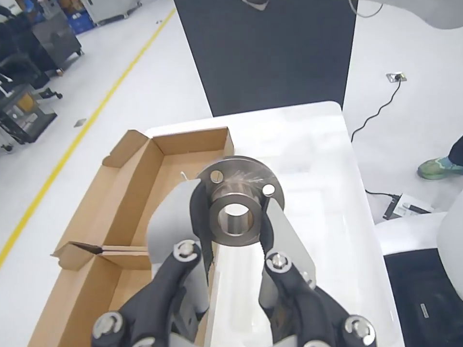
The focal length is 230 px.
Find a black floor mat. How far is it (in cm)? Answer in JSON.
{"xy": [264, 34], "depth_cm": 98.1}
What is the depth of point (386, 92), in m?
1.628
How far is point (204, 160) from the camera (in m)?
0.595
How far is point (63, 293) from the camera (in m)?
0.551
